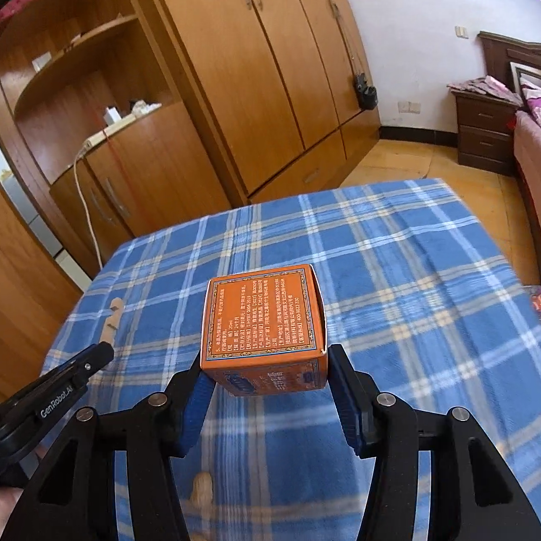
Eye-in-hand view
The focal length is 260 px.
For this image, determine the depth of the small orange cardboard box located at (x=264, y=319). About 0.100 m
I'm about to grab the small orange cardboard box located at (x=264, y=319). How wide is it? About 0.049 m
